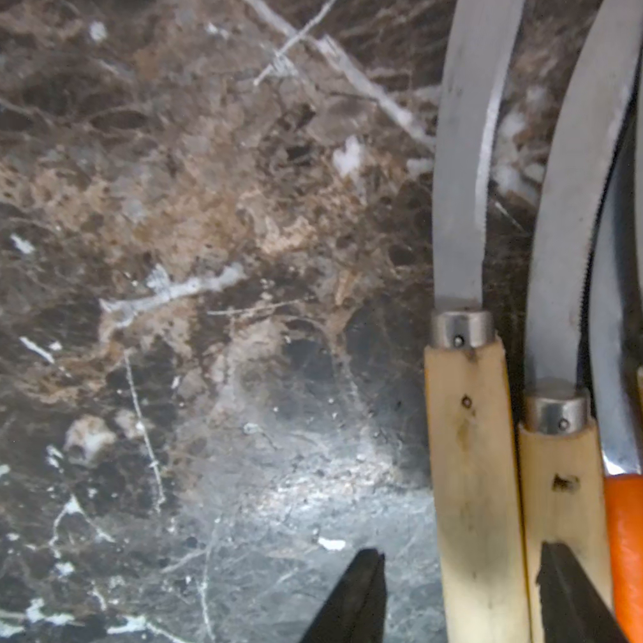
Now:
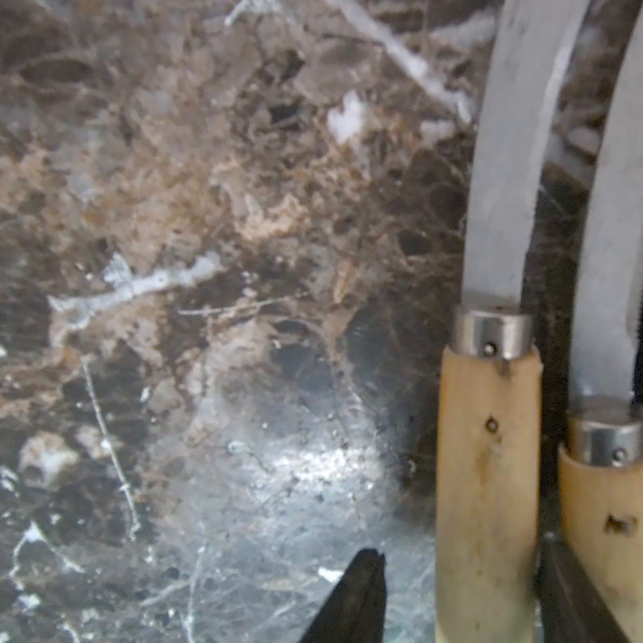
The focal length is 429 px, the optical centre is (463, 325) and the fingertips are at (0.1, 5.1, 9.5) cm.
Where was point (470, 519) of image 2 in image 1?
[458, 482]
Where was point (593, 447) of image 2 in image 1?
[543, 419]
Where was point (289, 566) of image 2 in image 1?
[293, 536]
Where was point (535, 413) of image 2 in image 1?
[502, 392]
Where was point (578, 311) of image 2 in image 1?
[530, 309]
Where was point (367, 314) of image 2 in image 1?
[362, 314]
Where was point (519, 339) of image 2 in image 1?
[482, 330]
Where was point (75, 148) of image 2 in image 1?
[130, 179]
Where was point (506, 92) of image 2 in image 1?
[452, 138]
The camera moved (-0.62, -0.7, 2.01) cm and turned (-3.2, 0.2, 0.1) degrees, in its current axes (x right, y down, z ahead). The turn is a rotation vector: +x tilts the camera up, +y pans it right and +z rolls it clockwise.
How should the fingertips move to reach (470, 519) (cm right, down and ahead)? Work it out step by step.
In image 1: (458, 482)
Lens distortion: small
Corrected for the turn = (458, 482) rotated by (3.2, -0.2, -0.1) degrees = (457, 455)
Parallax in y = 455 - 519 = -64 px
Pixels from centre = 455 - 325 = 130 px
Depth = (focal length * move down - pixels from centre * move ahead) / parallax = (429 * (-0.7) - 130 * 2.01) / (-64) = (-300.3 - 261.3) / (-64) = -561.6 / (-64) = 8.8 cm
Right of the camera ~ 0.2 cm
Down from the camera ~ 3.7 cm
Offset = (right, down, depth) - fingertips = (0.2, 3.7, 8.8) - (0.1, 5.1, 9.5) = (0.1, -1.4, -0.7) cm
Would the fingertips close on that exact spot? maybe
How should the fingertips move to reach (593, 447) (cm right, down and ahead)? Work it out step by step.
In image 1: (543, 419)
Lens distortion: small
Corrected for the turn = (543, 419) rotated by (3.2, -0.2, -0.1) degrees = (541, 394)
Parallax in y = 394 - 447 = -53 px
Pixels from centre = 394 - 325 = 69 px
Depth = (focal length * move down - pixels from centre * move ahead) / parallax = (429 * (-0.7) - 69 * 2.01) / (-53) = (-300.3 - 138.69) / (-53) = -438.99 / (-53) = 8.3 cm
Right of the camera ~ 2.5 cm
Down from the camera ~ 2.2 cm
Offset = (right, down, depth) - fingertips = (2.5, 2.2, 8.3) - (0.1, 5.1, 9.5) = (2.4, -2.9, -1.2) cm
Would the fingertips close on that exact spot? no
